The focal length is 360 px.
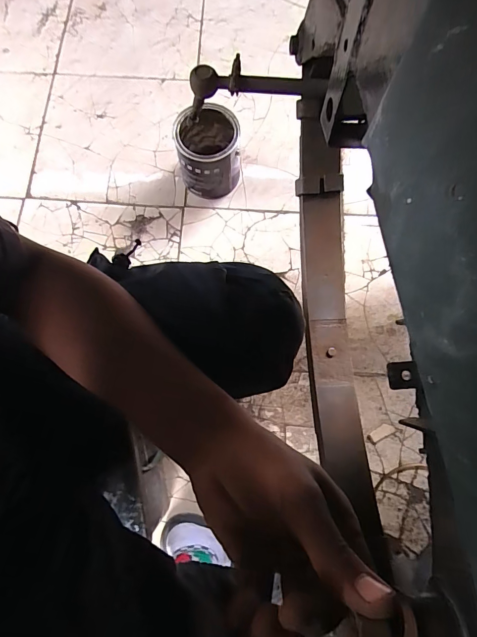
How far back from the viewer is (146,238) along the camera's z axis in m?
0.88

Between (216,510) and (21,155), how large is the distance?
100.2 cm

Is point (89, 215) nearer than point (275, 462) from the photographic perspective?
No

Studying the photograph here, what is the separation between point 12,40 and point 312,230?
3.281 feet

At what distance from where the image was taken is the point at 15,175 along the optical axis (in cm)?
87.2

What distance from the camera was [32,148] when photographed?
0.90 metres

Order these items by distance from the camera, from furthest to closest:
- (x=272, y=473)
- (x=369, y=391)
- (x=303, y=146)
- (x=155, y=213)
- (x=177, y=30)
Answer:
(x=177, y=30) > (x=155, y=213) > (x=369, y=391) > (x=303, y=146) > (x=272, y=473)

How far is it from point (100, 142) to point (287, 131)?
18.96 inches

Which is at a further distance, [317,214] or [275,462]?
[317,214]

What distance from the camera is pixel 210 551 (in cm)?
60.4

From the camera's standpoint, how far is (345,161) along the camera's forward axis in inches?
37.59

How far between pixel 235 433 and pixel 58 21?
122.4 cm

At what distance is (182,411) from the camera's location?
264mm

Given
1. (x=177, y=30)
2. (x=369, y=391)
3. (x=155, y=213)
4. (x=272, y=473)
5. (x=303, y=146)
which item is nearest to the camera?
(x=272, y=473)

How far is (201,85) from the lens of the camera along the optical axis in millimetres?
507

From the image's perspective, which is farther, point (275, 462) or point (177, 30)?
point (177, 30)

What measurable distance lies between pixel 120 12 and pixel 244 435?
1.25m

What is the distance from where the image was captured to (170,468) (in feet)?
2.46

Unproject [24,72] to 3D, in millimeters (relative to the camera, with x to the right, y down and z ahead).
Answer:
(-561, -645, 930)

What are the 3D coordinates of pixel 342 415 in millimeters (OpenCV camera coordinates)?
(157, 147, 544)

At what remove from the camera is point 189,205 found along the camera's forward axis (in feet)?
2.99

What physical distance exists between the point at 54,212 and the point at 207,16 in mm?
669

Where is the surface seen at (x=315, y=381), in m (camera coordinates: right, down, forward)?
(0.121, 0.099, 0.567)
